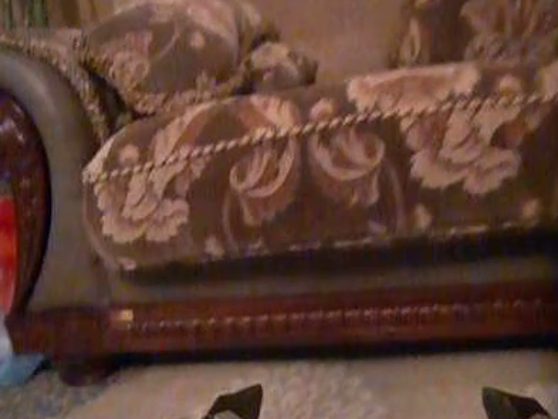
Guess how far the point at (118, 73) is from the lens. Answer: About 40.7 in
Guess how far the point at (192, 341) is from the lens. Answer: About 42.1 in
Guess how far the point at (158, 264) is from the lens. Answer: About 38.0 in
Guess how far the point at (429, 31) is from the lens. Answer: About 53.8 in
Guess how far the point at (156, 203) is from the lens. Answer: About 36.4 in
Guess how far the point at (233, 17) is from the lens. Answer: About 55.5 in
